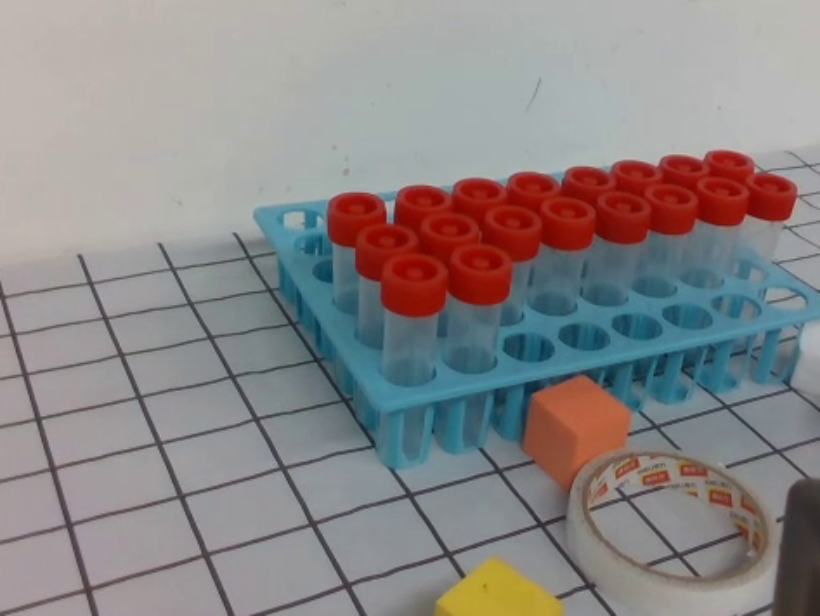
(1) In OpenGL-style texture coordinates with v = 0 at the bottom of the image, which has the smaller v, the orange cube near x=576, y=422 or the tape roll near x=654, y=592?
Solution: The tape roll.
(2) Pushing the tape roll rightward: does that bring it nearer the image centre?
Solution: No.
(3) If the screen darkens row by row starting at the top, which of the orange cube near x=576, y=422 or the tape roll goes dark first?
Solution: The orange cube.
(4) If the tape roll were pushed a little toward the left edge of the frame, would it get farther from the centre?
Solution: No.
